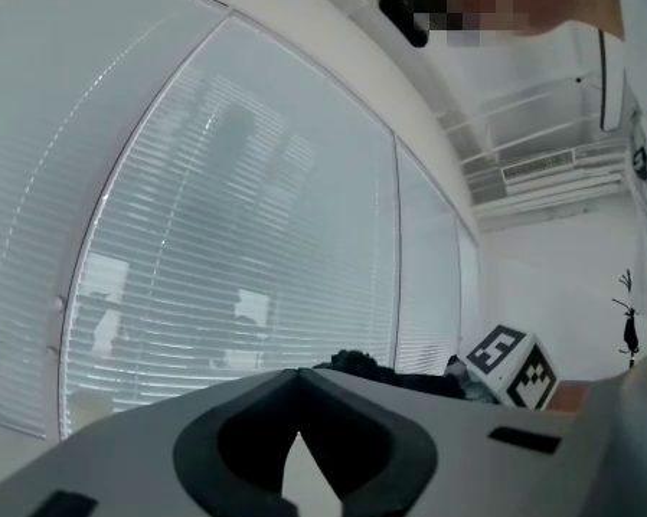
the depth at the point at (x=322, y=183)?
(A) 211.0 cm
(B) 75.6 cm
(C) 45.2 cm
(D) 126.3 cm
(B) 75.6 cm
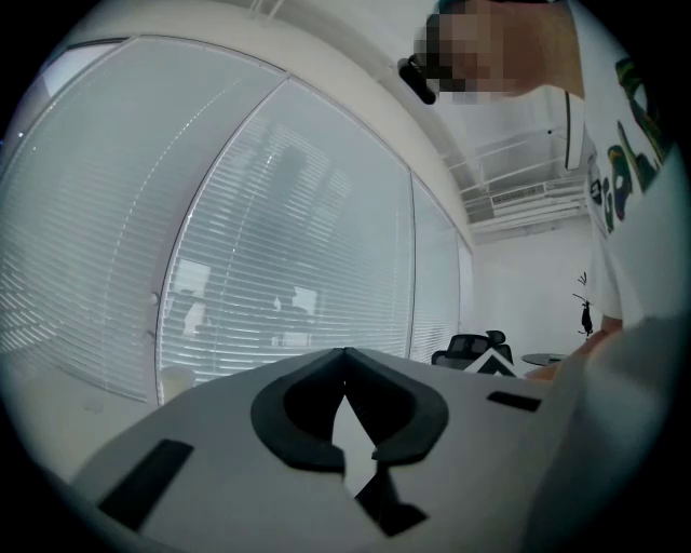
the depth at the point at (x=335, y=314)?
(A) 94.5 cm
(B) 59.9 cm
(B) 59.9 cm
